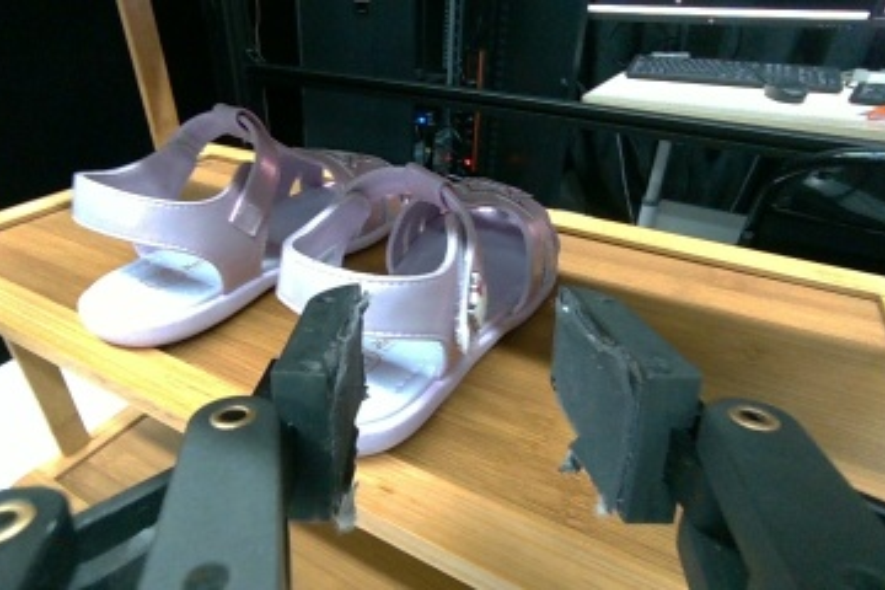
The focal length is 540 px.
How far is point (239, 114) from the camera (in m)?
0.221
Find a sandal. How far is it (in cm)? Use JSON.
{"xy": [207, 239], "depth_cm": 19.5}
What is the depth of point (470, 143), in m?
1.992
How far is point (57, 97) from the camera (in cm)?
102.1
